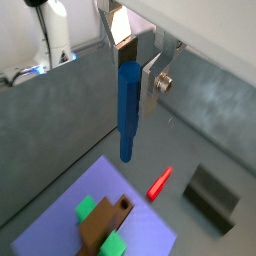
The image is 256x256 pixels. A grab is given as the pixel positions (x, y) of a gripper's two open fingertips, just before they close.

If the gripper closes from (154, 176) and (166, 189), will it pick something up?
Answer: Yes

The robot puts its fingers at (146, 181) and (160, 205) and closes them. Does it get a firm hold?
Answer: Yes

